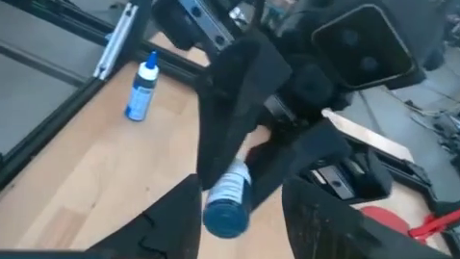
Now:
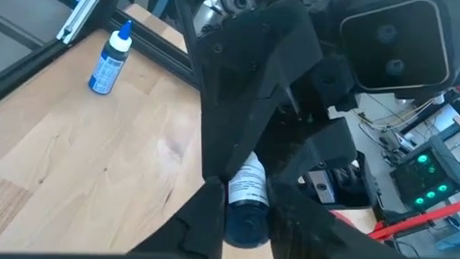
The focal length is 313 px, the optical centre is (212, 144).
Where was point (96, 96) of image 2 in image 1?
[133, 123]
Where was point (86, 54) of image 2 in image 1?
[120, 86]
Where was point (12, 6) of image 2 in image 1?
[55, 50]
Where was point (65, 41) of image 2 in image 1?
[102, 78]
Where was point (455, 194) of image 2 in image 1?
out of view
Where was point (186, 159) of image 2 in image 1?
hidden
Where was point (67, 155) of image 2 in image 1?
[113, 179]
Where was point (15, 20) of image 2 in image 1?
[59, 62]
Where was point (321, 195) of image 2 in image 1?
[340, 192]
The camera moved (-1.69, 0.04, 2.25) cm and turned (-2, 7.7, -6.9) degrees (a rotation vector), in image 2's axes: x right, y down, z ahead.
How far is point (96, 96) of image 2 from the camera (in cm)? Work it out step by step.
Same point in image 1: (133, 123)
Lens distortion: small
Without the rotation = (133, 123) rotated by (2, -7.7, 6.9) degrees = (90, 98)
Disparity in x = 90 - 96 = -6 px, too small to triangulate
Depth by eye ≈ 45.6 cm
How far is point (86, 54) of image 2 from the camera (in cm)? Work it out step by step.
Same point in image 1: (120, 86)
Lens distortion: small
Without the rotation = (120, 86) rotated by (2, -7.7, 6.9) degrees = (80, 58)
Disparity in x = 80 - 86 = -6 px, too small to triangulate
Depth by eye ≈ 50.6 cm
